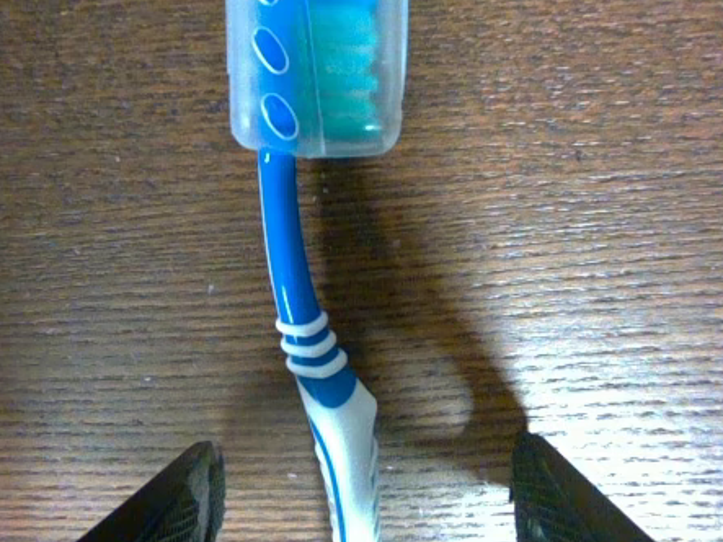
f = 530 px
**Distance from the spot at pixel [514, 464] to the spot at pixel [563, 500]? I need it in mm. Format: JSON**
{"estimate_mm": 21}

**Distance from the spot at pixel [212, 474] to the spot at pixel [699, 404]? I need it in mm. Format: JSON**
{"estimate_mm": 87}

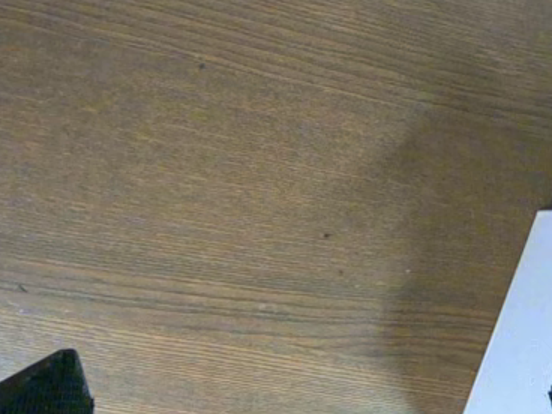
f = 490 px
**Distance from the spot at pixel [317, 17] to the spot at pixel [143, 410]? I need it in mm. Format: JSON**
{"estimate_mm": 281}

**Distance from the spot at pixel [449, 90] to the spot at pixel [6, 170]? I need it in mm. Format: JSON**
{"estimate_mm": 294}

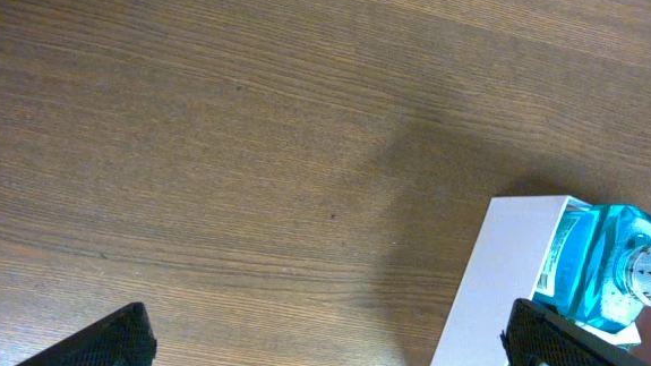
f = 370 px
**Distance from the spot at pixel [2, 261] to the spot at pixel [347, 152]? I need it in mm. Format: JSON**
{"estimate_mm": 294}

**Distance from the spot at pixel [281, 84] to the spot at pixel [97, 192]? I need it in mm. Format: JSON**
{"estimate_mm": 178}

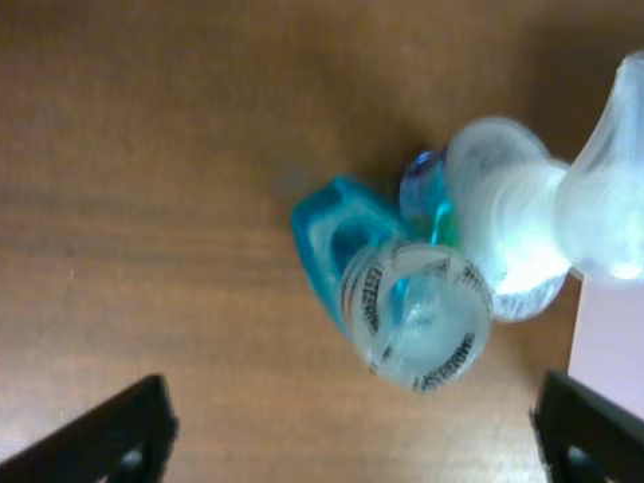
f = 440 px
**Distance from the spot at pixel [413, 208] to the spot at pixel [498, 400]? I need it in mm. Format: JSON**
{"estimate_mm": 147}

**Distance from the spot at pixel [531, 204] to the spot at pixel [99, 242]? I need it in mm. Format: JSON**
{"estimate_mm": 233}

